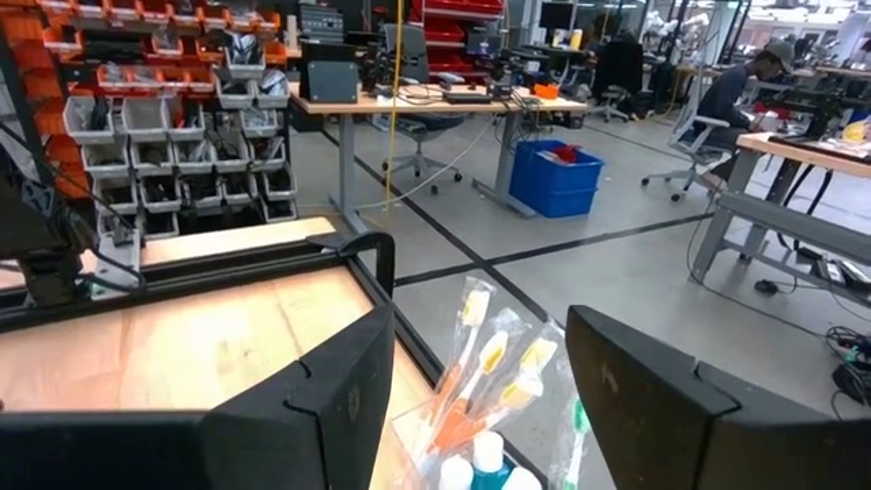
> Looking at the image, how far left or right of the fingertips is the toothbrush @ (x=573, y=464)? A rough figure will do.
Right by 3 inches.
> Which side would I find the white cap @ (x=487, y=443) on relative to my fingers, left or right?
Right.
> In the picture from the camera on the wrist, what's the up/down difference between the white cap @ (x=487, y=443) and the gripper's direction line? A rough figure will do.
Down by 8 inches.
> How far ahead along the tool axis is the white cap @ (x=487, y=443) from the TCP? A rough figure will do.
Roughly 6 inches.
> How far in front of the end effector tip, along its axis, is the toothbrush @ (x=573, y=464)? A rough figure will do.
Roughly 5 inches.
